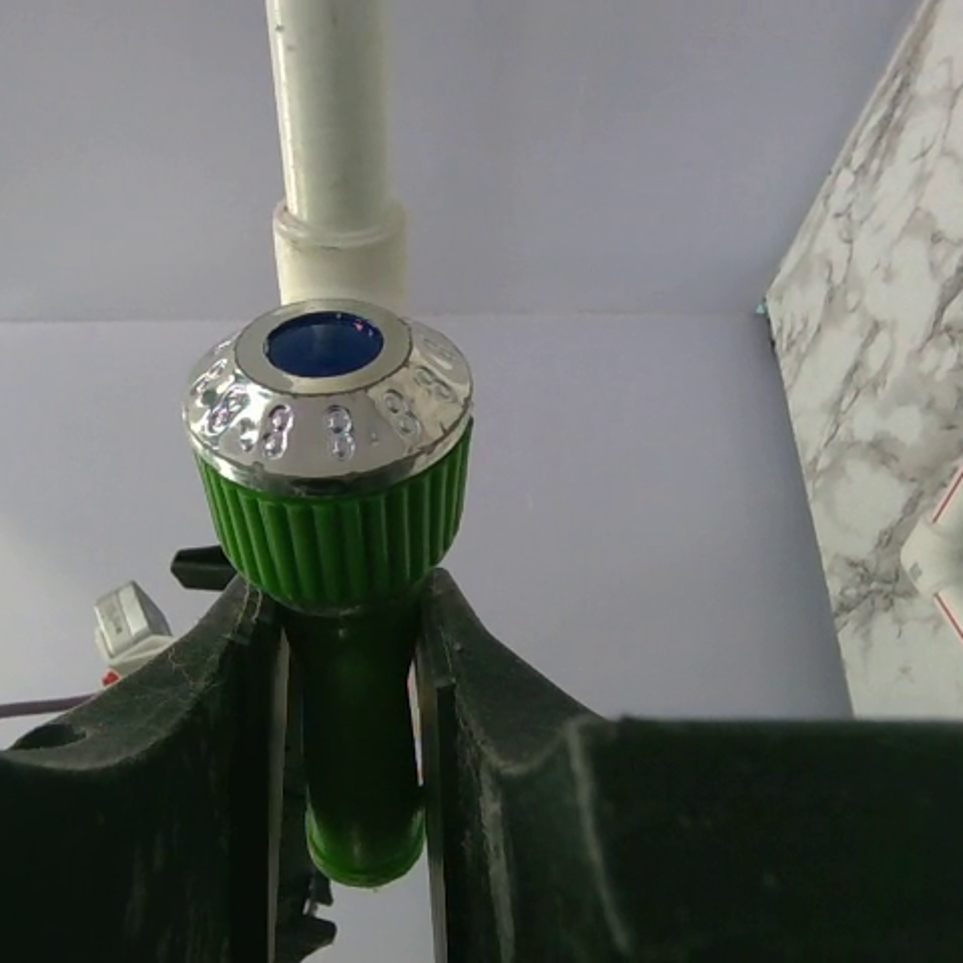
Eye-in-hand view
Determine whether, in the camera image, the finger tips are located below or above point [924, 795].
above
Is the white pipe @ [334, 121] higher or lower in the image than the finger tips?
higher
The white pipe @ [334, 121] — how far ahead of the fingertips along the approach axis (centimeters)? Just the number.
8.6
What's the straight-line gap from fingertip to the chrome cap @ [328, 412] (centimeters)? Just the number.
6.7
